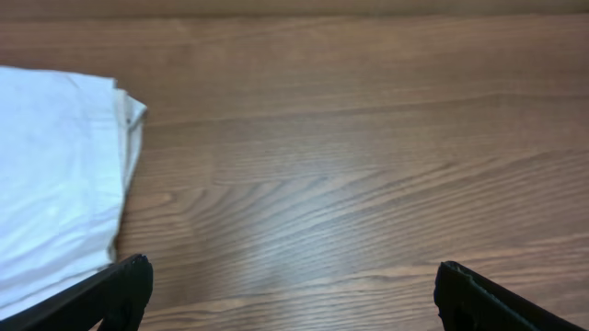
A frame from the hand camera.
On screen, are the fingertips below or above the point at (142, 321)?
above
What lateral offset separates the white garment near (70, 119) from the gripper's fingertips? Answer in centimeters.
23.0 cm left
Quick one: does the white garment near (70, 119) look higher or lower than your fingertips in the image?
higher
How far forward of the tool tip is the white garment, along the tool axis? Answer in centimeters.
~22.2 cm
